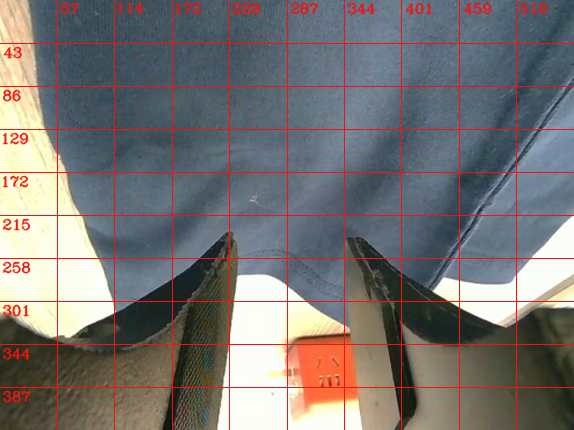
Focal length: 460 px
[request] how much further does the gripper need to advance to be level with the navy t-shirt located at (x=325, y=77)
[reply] about 2.7 cm
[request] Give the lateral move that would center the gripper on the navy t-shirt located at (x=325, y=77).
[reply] 1.0 cm right
